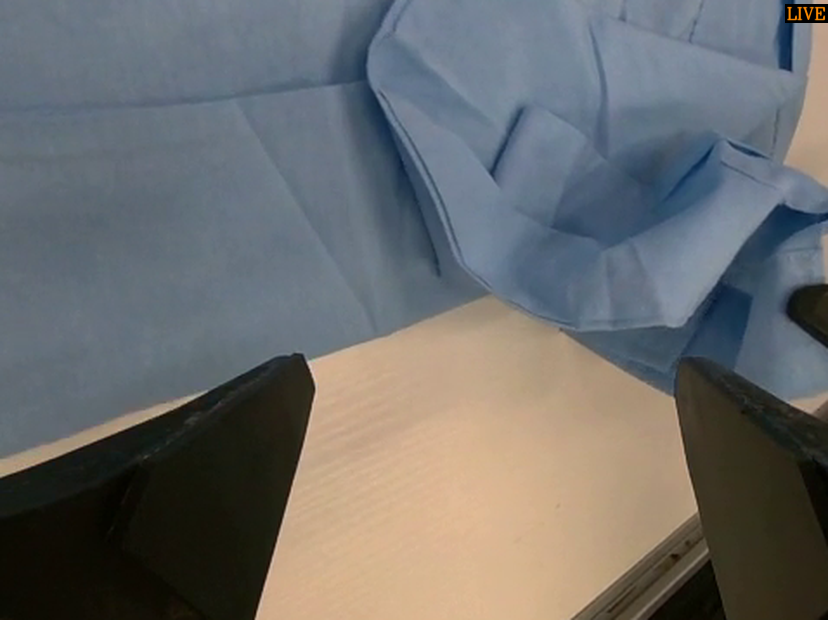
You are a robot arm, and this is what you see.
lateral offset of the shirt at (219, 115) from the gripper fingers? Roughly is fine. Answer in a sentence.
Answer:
The left/right displacement of the shirt at (219, 115) relative to the tool tip is 8 cm left.
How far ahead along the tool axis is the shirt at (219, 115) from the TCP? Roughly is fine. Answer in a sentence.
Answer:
Along the gripper's pointing direction, the shirt at (219, 115) lies ahead of the fingertips by 9 cm.
